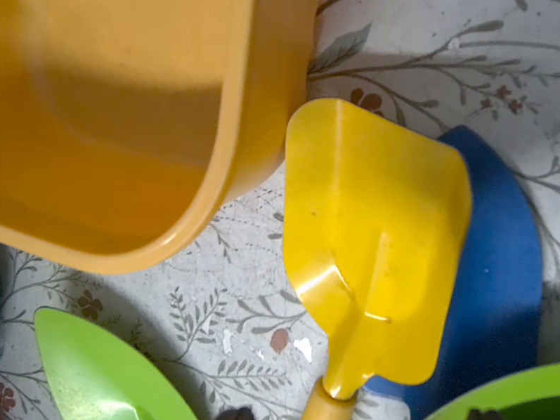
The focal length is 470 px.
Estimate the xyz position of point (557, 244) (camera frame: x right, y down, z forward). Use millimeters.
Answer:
(93, 11, 147)

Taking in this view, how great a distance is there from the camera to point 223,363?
0.738ft

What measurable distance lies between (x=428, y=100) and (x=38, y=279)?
0.714 ft

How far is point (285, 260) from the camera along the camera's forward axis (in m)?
0.188

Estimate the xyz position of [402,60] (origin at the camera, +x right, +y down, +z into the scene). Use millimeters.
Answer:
(44, -50, 159)

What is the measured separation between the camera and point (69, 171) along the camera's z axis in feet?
0.690

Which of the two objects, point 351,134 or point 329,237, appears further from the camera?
point 329,237

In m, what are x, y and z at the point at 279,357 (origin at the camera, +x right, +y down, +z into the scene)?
(0.002, 0.057, 0.210)

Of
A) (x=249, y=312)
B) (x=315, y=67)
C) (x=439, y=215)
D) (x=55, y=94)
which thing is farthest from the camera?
(x=55, y=94)

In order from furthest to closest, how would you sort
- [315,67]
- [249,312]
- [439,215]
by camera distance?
1. [249,312]
2. [315,67]
3. [439,215]

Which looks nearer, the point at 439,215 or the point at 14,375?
the point at 439,215

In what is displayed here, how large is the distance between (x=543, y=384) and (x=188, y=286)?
15.0 cm

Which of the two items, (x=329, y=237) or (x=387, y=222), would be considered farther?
(x=329, y=237)

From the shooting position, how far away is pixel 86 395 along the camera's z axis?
25.5 centimetres

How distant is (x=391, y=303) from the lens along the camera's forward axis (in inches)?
6.64

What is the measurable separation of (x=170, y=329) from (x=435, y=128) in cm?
15.0

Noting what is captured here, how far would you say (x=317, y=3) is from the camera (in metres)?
0.169

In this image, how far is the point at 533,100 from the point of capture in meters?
0.142

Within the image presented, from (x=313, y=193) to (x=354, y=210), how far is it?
0.016 meters

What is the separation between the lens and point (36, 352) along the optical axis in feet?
0.930

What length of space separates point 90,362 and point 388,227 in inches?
6.35

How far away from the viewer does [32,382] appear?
11.39 inches
